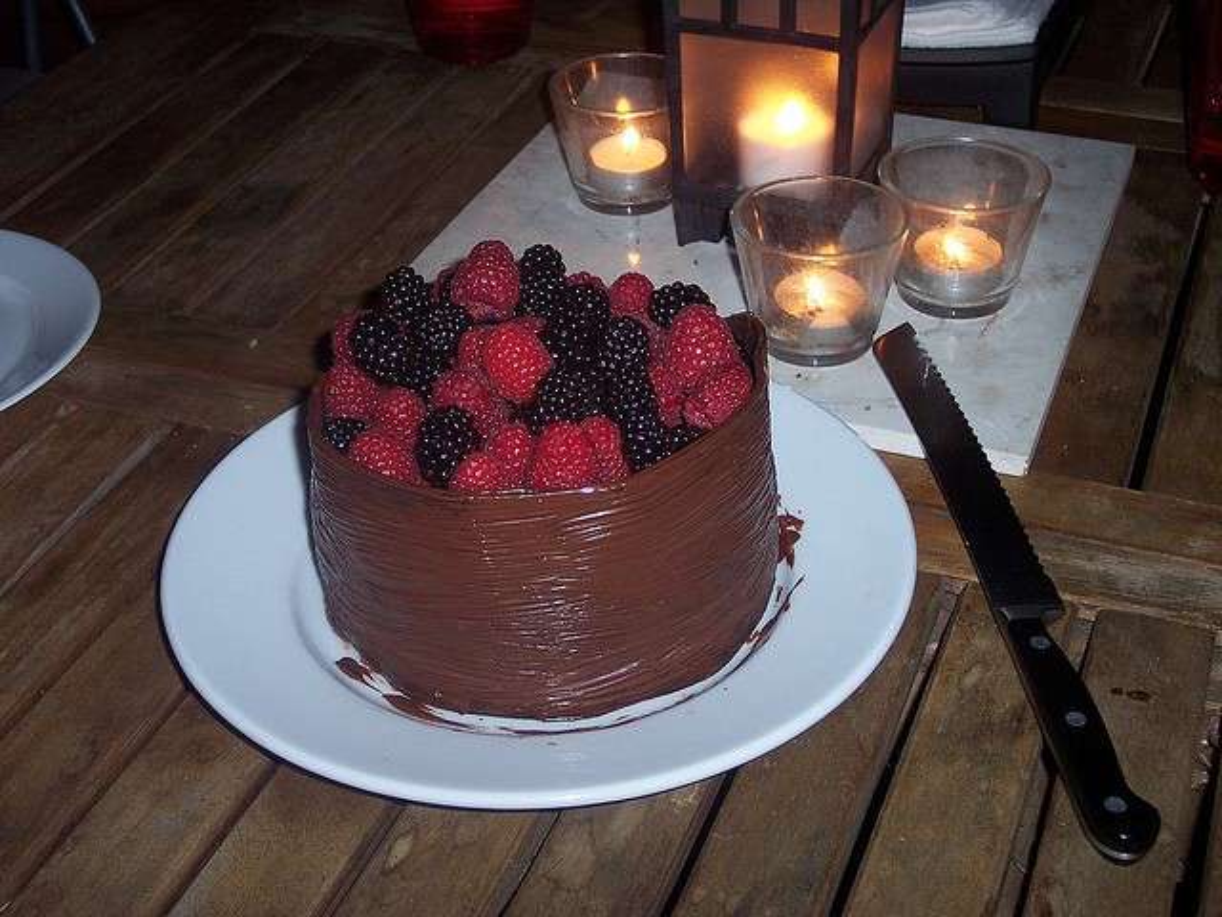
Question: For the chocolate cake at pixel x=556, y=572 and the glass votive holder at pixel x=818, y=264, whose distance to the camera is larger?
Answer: The glass votive holder.

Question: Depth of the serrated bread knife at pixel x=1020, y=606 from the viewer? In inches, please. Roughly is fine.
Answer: It's roughly 34in from the lens.

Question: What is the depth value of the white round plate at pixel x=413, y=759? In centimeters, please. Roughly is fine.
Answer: The camera is 80cm from the white round plate at pixel x=413, y=759.

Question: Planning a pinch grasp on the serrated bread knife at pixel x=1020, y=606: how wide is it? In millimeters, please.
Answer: Around 27mm across.

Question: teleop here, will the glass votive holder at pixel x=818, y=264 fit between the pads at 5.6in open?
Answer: Yes

